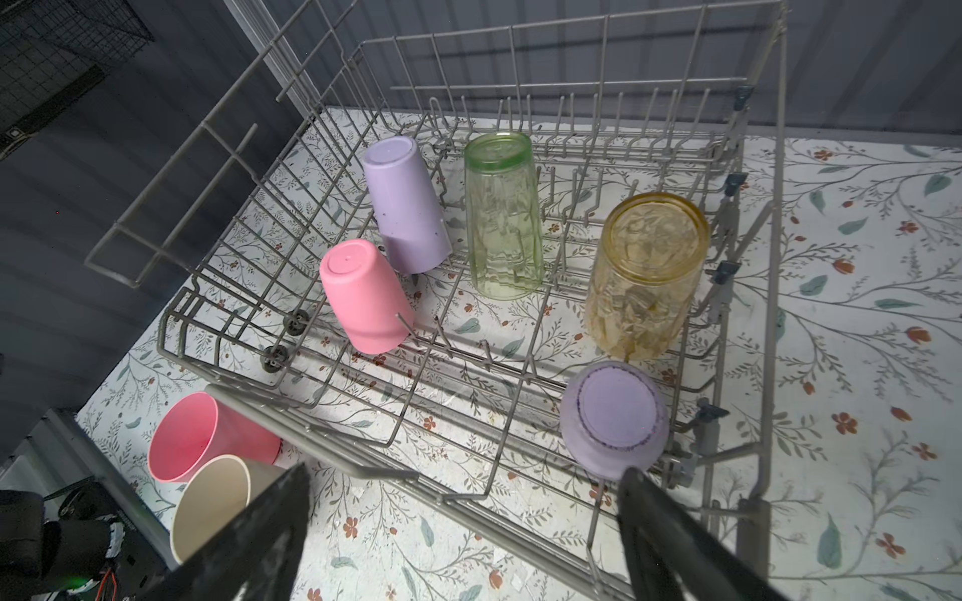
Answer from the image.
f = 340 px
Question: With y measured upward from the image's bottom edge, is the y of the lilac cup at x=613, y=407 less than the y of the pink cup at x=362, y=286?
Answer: yes

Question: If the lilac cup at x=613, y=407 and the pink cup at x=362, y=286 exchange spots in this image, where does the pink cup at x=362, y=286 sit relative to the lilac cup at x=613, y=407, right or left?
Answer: right

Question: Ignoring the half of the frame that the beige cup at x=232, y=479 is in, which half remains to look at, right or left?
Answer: right

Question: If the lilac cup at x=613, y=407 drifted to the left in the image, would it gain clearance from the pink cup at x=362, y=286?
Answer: no

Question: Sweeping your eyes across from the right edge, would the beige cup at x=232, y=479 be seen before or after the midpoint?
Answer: after

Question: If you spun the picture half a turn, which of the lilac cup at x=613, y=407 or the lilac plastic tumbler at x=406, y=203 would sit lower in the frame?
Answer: the lilac plastic tumbler

